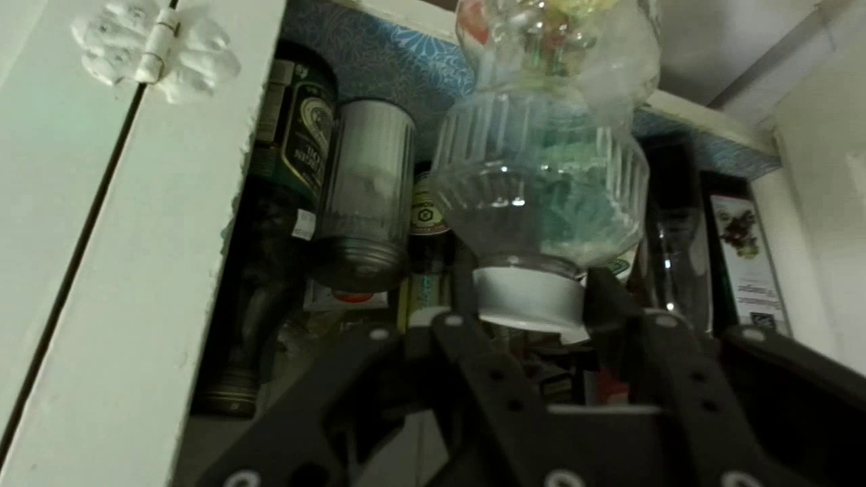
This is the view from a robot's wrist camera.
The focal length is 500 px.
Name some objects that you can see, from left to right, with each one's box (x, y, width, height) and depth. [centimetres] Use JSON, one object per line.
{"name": "white cabinet door", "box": [0, 0, 137, 461], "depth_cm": 19.3}
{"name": "white cabinet door", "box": [0, 0, 286, 487], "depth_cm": 16.6}
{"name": "white metal hinge", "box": [134, 7, 46, 77], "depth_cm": 21.1}
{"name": "dark glass bottle", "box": [192, 41, 144, 377], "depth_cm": 27.9}
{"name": "glass jar", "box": [311, 99, 104, 194], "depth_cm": 33.8}
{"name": "soy sauce bottle", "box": [408, 161, 47, 154], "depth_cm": 42.5}
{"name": "dark glass bottle", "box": [639, 134, 73, 198], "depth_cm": 38.3}
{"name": "dark glass bottle", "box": [700, 171, 90, 164], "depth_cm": 41.1}
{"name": "white cabinet door", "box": [775, 31, 91, 343], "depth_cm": 37.6}

